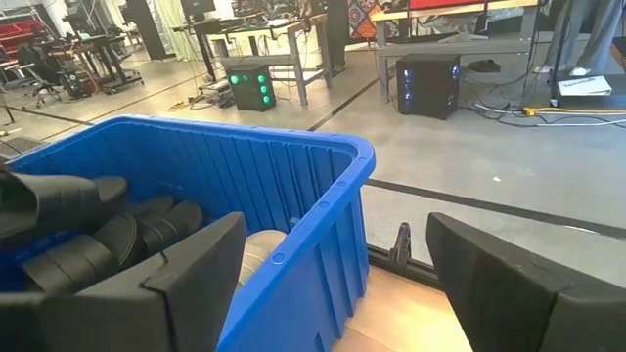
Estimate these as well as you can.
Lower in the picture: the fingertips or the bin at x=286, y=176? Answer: the fingertips
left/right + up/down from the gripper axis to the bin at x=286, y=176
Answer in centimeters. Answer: 4.7 to the left, 10.2 down
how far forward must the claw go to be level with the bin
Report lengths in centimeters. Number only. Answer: 31.4
